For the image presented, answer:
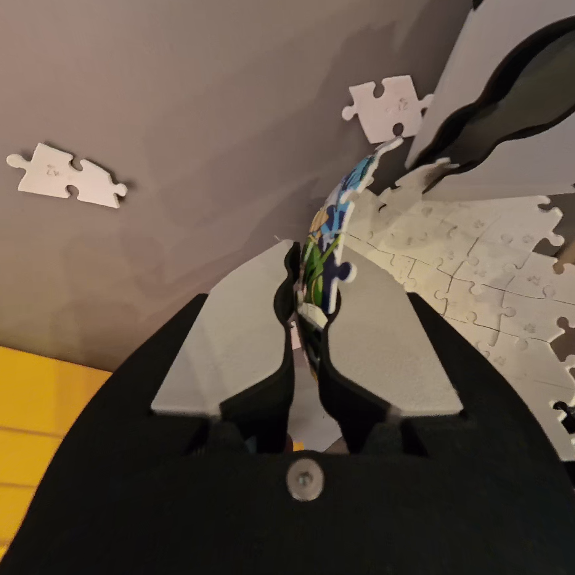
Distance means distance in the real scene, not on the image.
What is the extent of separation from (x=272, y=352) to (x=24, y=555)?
0.05 meters

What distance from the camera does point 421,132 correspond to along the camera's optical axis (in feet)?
0.40

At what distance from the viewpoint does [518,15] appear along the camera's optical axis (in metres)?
0.08

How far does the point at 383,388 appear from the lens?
67 millimetres

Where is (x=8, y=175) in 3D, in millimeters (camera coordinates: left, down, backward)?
(125, -52, -145)

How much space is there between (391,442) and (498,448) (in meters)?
0.02

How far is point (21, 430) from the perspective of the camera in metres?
0.19

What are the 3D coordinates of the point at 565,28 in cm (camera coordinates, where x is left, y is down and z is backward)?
(-7.4, -6.9, -7.1)

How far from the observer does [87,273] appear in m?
0.18

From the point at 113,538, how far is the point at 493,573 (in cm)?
5.1

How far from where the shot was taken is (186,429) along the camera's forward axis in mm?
63

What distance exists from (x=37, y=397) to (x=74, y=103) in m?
0.17

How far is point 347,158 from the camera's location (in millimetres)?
147

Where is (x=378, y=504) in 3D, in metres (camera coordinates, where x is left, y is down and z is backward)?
(-0.014, 0.032, -0.048)

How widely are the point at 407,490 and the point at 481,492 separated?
0.01 metres

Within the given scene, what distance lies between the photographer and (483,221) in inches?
5.76

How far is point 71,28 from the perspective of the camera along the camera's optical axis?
11.2 centimetres
